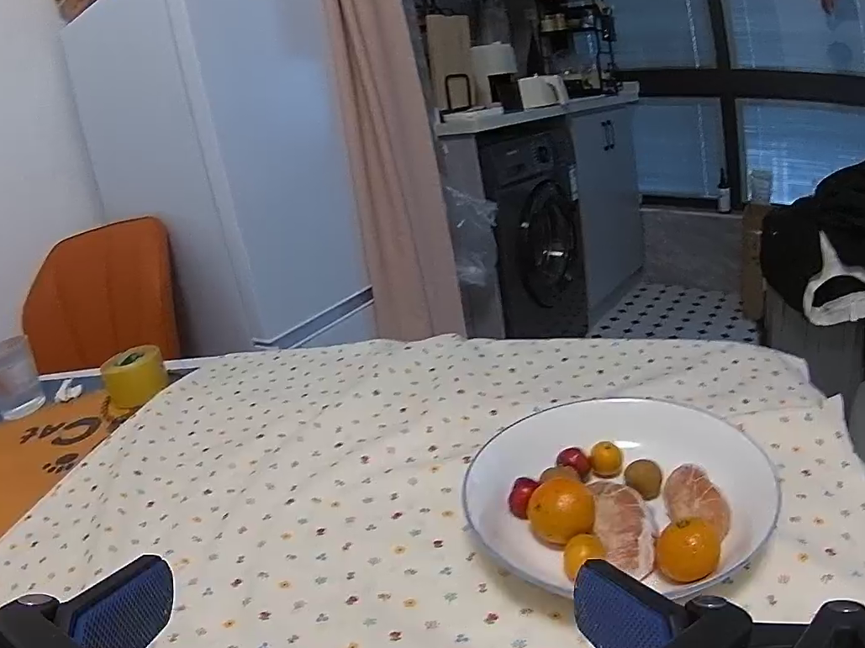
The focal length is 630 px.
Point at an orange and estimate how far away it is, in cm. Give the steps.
Location: (560, 511)
Endpoints: (531, 527), (589, 492)
Apparent size = √((589 − 531)² + (527 − 492)²) = 68 px
Physical size ≈ 4.1 cm
Distance from the camera = focal length × physical size ÷ apparent size = 630 × 4.1 ÷ 68 = 38.0 cm
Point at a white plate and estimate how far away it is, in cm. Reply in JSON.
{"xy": [672, 435], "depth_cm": 41.8}
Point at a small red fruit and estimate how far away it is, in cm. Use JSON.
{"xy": [522, 488], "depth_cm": 40.0}
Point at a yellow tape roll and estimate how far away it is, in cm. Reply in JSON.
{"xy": [134, 375], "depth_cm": 71.2}
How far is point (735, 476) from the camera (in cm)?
36.4
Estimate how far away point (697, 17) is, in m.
2.033
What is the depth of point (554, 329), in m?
2.082
